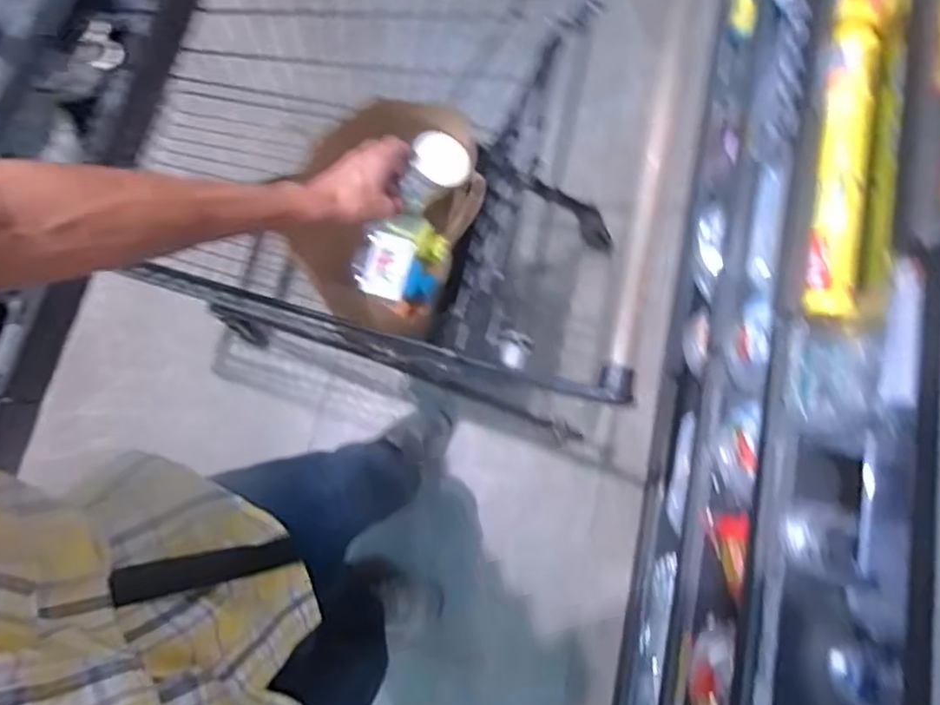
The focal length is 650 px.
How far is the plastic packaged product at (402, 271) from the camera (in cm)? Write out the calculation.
Edge pixels: (402, 214), (402, 315)
Real span ≈ 15.0 cm
Span in the image = 315 - 214 = 101 px
Distance = focal length × real span / span in the image = 650 × 15.0 / 101 = 96.5 cm
